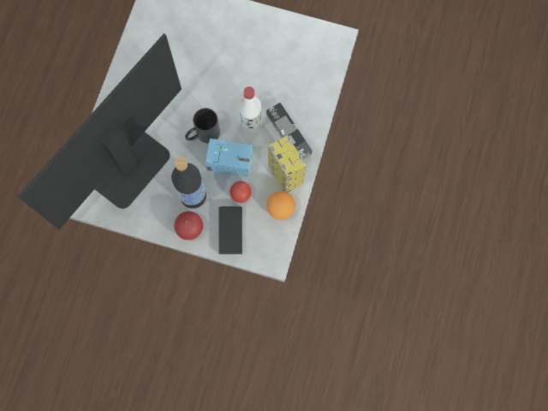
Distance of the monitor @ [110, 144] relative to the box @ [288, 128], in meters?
0.53 meters
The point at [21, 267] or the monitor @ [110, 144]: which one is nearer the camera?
the monitor @ [110, 144]
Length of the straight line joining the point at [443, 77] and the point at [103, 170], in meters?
1.77 meters
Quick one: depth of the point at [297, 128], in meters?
2.08 meters
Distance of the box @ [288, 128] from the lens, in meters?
2.08 meters
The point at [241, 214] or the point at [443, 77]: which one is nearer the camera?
the point at [241, 214]
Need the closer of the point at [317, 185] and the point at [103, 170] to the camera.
the point at [103, 170]
